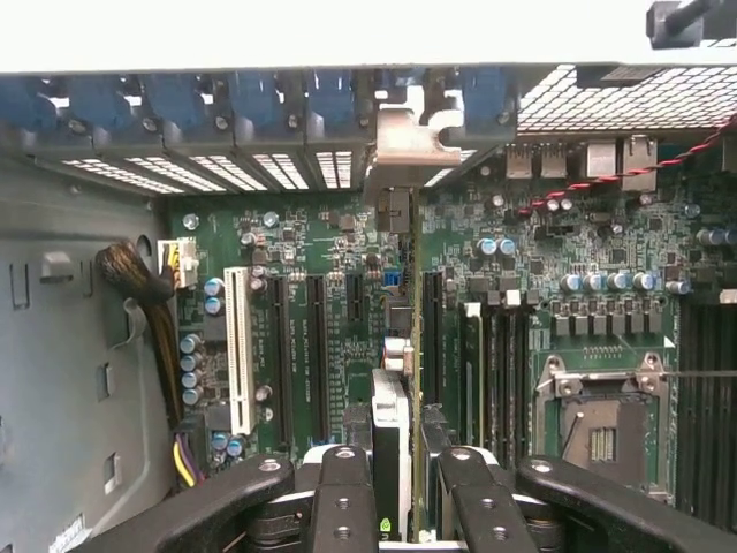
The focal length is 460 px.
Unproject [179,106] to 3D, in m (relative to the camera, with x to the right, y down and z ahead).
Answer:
(-0.049, -0.046, 0.118)

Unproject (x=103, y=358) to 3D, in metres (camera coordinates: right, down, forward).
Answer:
(-0.108, 0.031, 0.183)

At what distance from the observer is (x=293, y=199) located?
239mm

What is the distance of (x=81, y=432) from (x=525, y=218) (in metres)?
0.22

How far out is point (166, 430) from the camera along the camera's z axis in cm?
23.9

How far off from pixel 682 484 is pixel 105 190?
1.092 ft

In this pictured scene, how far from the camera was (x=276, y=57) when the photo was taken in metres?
0.09

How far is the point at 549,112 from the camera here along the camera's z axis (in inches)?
7.02

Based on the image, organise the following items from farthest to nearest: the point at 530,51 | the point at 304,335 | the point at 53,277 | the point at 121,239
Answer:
the point at 304,335, the point at 121,239, the point at 53,277, the point at 530,51

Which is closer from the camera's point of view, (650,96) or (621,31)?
(621,31)

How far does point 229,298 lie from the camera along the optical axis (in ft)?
0.75

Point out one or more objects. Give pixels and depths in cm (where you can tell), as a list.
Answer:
- green motherboard (324,265): 24.1 cm
- gpu (400,381)

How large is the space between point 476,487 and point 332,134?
0.10 m

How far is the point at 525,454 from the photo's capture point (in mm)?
247

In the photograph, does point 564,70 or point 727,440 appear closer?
point 564,70

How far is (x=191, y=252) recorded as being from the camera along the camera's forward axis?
23.1 cm

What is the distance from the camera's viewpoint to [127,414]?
20.1cm

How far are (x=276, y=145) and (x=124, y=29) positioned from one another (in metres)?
0.05
